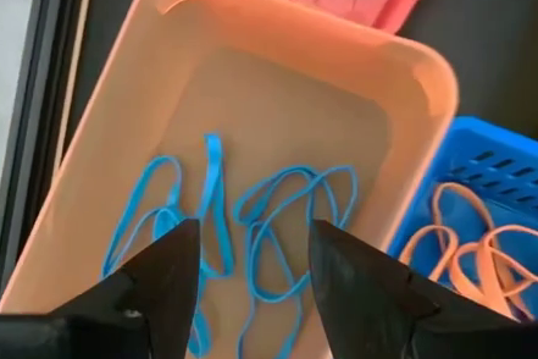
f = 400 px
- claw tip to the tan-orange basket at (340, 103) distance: 11 centimeters
